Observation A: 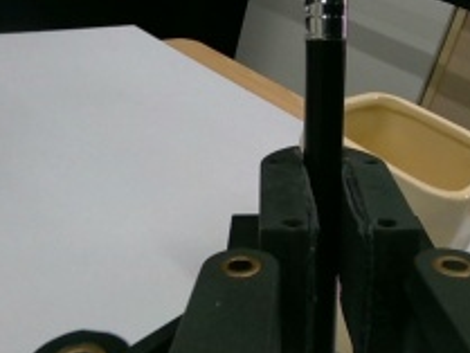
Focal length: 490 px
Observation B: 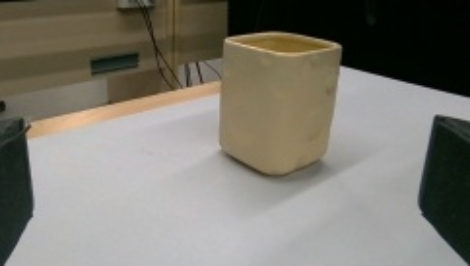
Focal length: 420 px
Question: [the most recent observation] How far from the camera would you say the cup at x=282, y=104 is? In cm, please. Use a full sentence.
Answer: Looking through the camera, the cup at x=282, y=104 is about 34.0 cm away.

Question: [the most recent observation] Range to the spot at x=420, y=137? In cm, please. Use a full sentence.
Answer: The distance between the lens and the spot at x=420, y=137 is 47.8 cm.

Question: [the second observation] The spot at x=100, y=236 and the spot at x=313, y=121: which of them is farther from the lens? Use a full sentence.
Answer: Between the spot at x=100, y=236 and the spot at x=313, y=121, the more distant from the lens is the spot at x=313, y=121.

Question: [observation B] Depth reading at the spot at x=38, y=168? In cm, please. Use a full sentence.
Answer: Seen from the camera, the spot at x=38, y=168 lies at a depth of 35.9 cm.

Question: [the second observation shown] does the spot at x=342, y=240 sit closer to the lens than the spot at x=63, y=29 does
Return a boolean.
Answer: True

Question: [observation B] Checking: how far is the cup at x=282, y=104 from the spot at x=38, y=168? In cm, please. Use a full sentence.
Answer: The Euclidean distance from the cup at x=282, y=104 to the spot at x=38, y=168 measures 22.0 cm.

